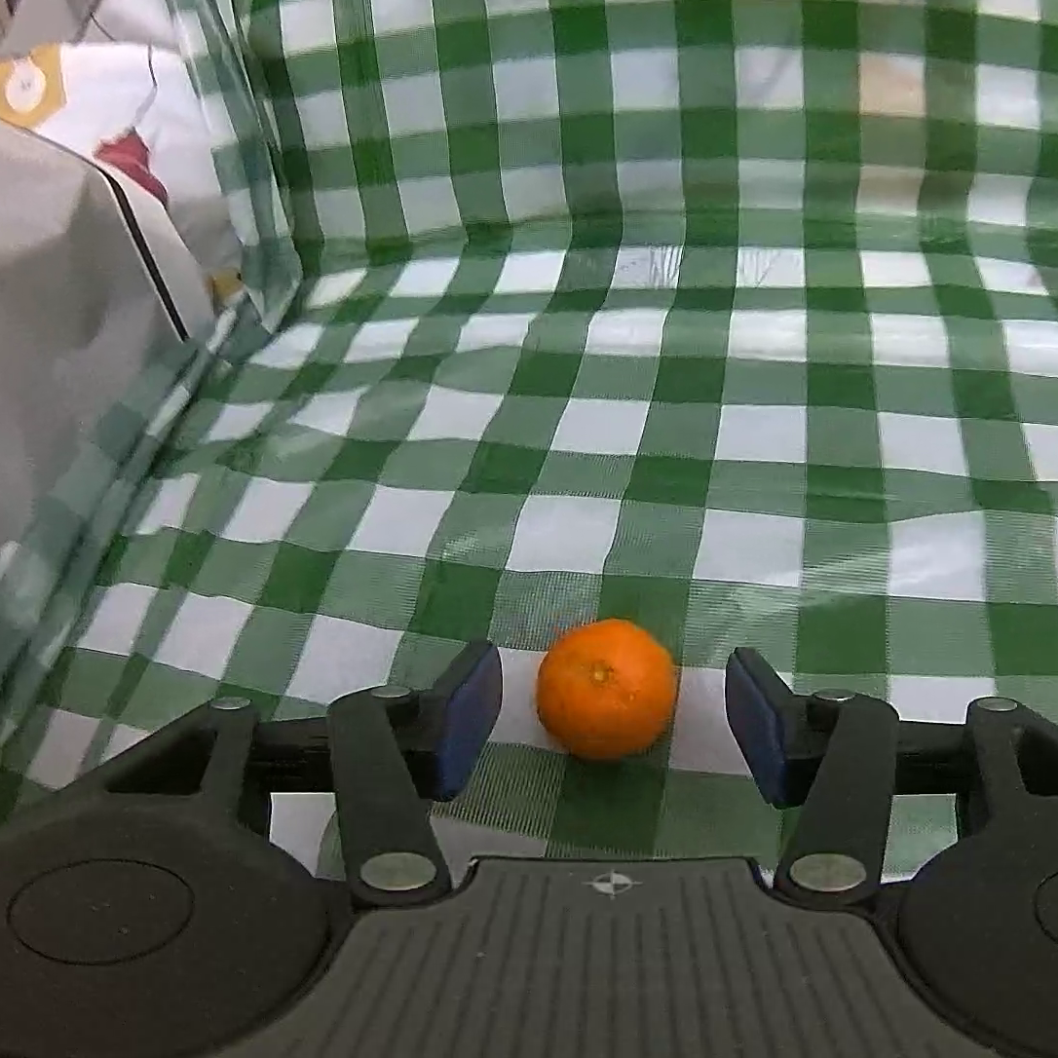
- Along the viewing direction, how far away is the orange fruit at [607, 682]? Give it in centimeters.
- It's about 18.6 centimeters away.
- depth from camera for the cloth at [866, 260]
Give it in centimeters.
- Roughly 33.9 centimeters from the viewpoint.
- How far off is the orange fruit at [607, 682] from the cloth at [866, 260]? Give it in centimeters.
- 25.9 centimeters
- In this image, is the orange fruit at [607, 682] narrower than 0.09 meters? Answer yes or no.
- yes
